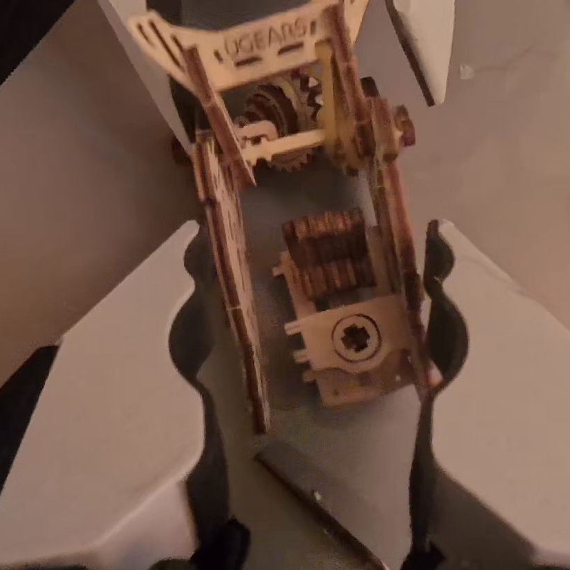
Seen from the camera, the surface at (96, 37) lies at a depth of 19.3 centimetres.
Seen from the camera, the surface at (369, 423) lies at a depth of 16.6 centimetres.
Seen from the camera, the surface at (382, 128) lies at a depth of 12.5 centimetres.
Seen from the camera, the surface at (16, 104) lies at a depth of 18.8 centimetres.
